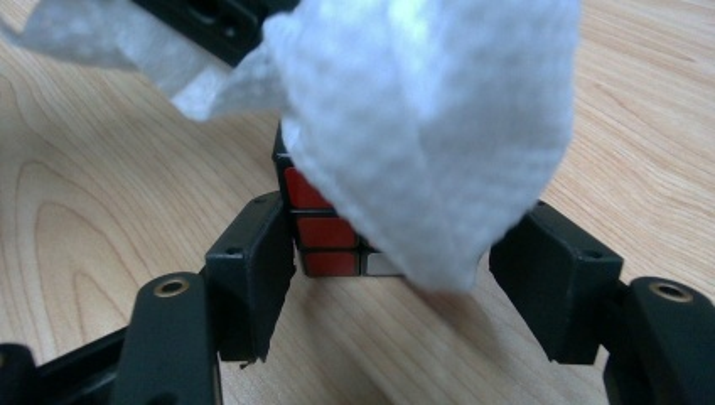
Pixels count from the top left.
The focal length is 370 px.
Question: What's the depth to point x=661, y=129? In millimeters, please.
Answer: The depth is 162 millimeters.

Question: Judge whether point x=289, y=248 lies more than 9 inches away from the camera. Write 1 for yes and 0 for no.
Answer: 0

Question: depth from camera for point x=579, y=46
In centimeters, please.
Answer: Roughly 20.2 centimeters from the viewpoint.

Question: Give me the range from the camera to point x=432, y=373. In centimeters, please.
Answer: Roughly 10.3 centimeters from the viewpoint.

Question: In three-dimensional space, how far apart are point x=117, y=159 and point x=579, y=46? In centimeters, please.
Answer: My estimate is 24.0 centimeters.

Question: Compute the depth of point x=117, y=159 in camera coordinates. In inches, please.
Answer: I'd say 6.1 inches.

